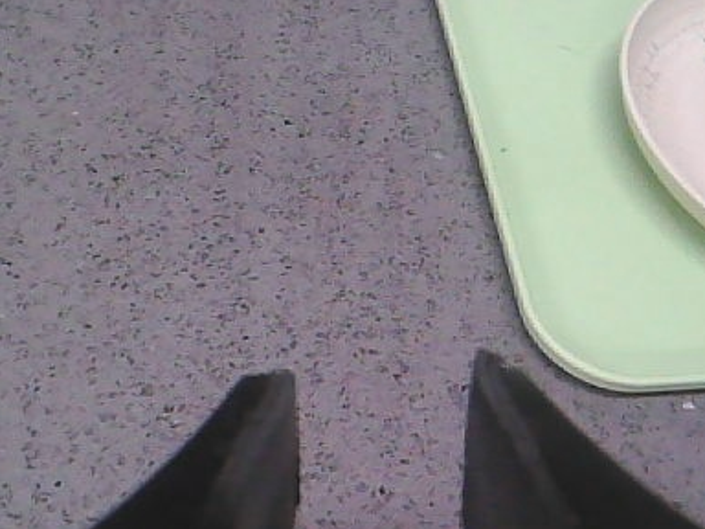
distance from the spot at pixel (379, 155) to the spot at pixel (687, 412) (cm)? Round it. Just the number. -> 15
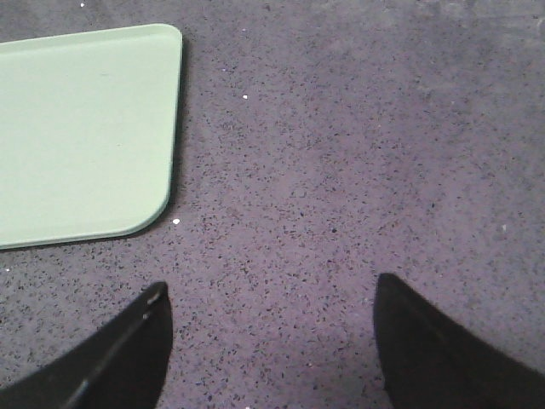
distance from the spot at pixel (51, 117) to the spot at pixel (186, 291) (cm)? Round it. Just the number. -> 23
